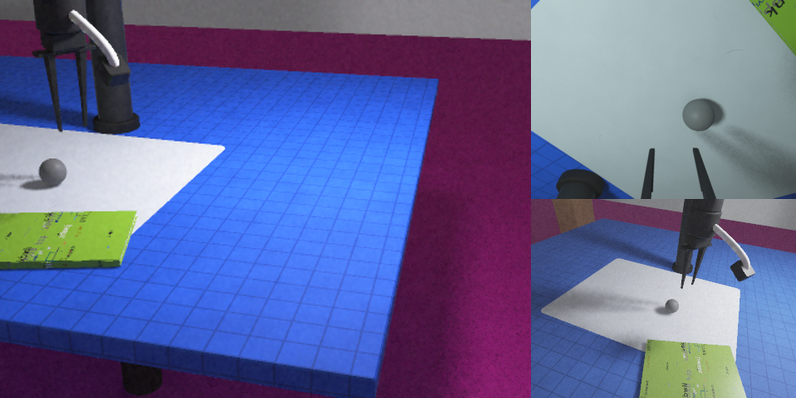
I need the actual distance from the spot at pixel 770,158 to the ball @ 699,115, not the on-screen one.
213 millimeters
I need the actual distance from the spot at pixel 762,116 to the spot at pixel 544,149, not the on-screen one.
367 millimeters
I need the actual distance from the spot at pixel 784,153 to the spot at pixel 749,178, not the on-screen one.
89 millimeters
